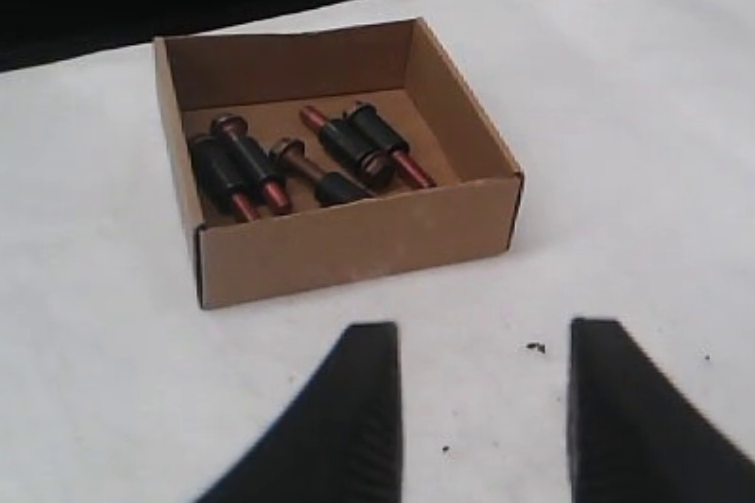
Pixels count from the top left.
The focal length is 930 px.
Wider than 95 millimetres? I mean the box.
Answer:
Yes.
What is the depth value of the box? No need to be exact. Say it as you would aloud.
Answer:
Four hundred fourteen millimetres.
